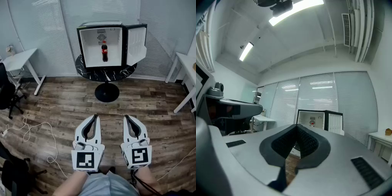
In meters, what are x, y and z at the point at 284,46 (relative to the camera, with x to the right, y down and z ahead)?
(-0.416, -2.037, 1.786)

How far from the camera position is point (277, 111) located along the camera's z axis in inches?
78.21

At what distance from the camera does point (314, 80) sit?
5.339 feet

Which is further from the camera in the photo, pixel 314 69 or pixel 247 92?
pixel 247 92

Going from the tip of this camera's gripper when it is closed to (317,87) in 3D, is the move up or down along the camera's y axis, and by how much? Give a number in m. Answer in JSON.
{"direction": "up", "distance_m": 0.354}

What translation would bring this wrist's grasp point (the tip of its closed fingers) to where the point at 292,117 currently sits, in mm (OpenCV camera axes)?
(-41, 522, 1518)

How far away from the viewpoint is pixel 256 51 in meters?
2.038

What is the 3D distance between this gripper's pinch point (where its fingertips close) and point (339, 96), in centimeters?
152.0

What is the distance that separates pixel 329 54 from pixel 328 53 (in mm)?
93

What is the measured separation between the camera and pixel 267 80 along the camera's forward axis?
3.069 metres

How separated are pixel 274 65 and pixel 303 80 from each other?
87.96 inches

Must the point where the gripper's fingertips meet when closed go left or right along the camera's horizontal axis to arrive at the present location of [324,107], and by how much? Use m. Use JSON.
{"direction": "right", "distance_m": 0.739}

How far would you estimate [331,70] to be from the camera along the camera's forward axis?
141.9cm

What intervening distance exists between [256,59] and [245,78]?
1318mm

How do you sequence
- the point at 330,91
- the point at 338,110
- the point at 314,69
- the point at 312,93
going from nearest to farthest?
the point at 338,110 < the point at 330,91 < the point at 312,93 < the point at 314,69

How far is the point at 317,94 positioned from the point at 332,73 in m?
0.808

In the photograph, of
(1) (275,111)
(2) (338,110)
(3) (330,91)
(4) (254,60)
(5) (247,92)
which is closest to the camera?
(2) (338,110)

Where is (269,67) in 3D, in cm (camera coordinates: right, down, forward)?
(-149.9, -177.7, 302.5)

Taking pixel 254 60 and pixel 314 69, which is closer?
pixel 314 69

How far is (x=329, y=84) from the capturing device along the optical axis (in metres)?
1.367

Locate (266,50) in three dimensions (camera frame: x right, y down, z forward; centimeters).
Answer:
(-130.0, -211.8, 199.7)

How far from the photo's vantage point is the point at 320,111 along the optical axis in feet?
2.484

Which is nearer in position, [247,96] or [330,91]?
[330,91]

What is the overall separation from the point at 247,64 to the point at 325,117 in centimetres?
463.4

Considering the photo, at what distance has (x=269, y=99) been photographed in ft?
7.909

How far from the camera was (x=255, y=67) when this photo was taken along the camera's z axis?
10.180ft

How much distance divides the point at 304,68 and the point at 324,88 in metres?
1.090
